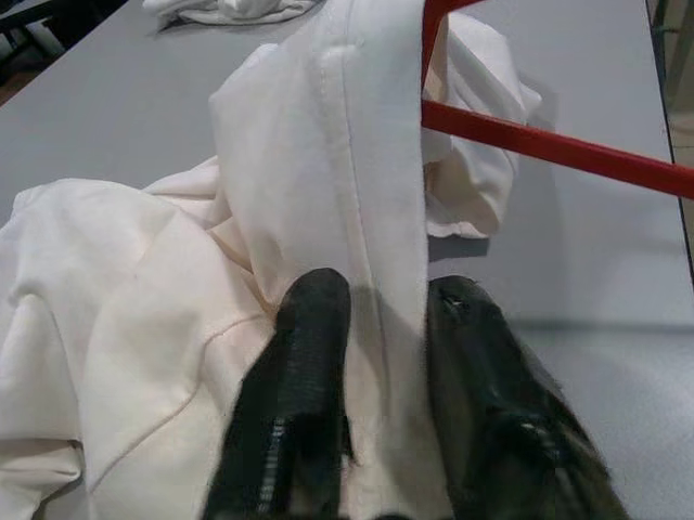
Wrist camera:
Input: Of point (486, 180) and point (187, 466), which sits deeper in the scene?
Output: point (486, 180)
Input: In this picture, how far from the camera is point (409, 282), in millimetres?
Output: 88
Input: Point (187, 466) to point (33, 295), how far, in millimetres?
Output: 104
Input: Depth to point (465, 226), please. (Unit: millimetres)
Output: 184
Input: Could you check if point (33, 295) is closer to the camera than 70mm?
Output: no
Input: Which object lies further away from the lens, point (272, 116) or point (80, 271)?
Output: point (80, 271)
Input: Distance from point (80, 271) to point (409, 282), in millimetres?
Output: 137
